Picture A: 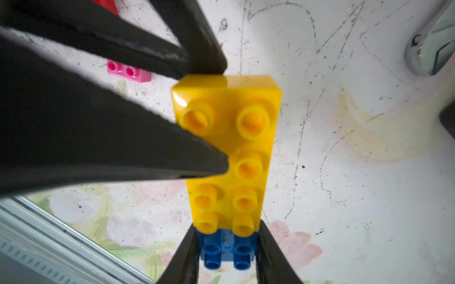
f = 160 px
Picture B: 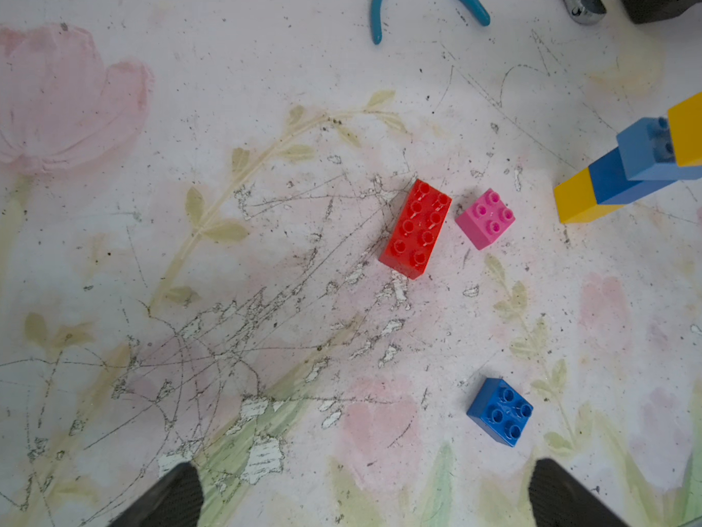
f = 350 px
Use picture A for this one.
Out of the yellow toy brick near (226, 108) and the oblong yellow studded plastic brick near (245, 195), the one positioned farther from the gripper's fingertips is the yellow toy brick.
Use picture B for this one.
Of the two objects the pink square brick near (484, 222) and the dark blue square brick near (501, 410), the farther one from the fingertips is the pink square brick.
